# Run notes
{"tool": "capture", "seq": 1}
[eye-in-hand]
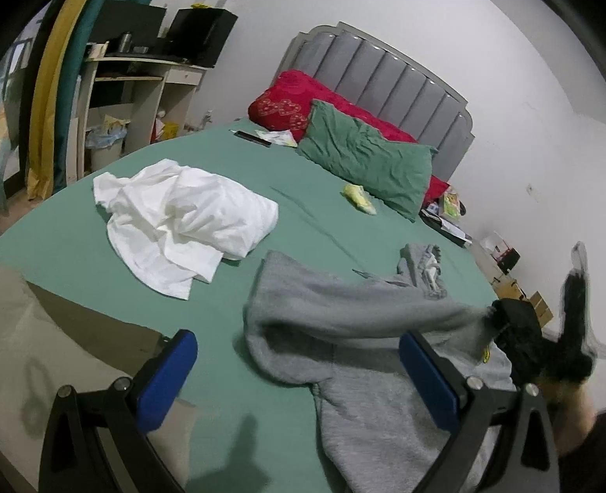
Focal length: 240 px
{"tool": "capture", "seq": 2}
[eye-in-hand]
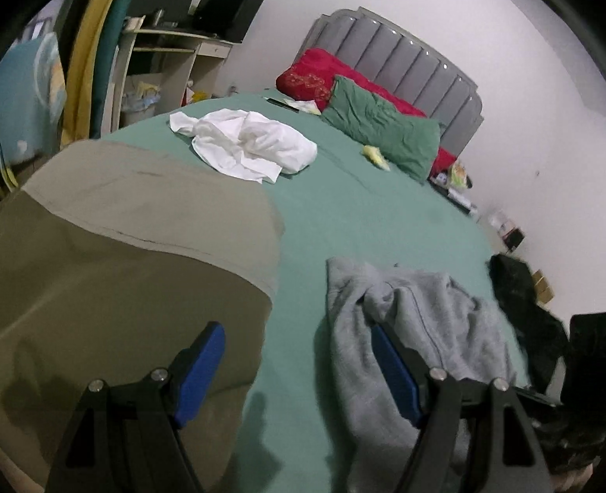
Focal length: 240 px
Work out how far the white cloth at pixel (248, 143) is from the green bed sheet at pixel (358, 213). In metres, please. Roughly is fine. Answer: Best guess: 0.26 metres.
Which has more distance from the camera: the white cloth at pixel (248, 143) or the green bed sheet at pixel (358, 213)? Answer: The green bed sheet is the more distant one.
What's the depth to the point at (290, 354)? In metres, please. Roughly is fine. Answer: Approximately 0.22 metres.
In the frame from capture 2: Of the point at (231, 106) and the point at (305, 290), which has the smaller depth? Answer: The point at (305, 290), I think.
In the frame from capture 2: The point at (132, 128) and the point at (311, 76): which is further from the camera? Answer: The point at (311, 76) lies farther out.
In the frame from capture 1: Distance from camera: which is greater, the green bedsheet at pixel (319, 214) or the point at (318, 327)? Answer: Looks like the green bedsheet at pixel (319, 214).
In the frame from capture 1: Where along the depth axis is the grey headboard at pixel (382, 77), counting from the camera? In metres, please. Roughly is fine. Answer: The grey headboard at pixel (382, 77) sits about 1.25 metres away.
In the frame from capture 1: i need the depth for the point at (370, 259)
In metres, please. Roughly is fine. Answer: Close to 0.53 metres.
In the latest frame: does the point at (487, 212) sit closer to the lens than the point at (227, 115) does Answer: No
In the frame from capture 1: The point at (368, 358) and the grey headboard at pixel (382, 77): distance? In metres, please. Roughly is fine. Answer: About 1.67 metres, straight-line.
